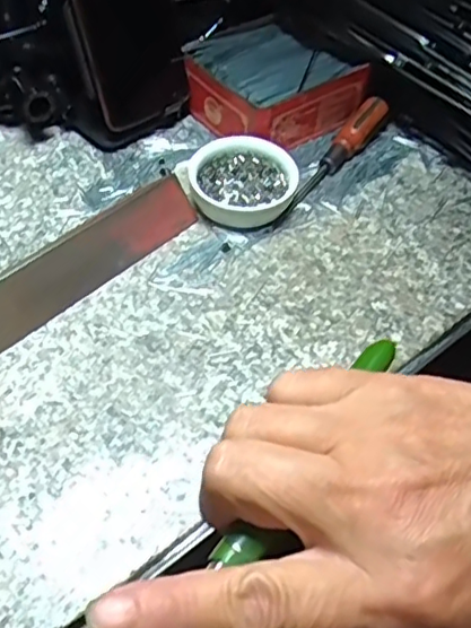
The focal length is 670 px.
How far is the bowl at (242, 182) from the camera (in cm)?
45.6
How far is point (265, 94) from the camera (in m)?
0.50
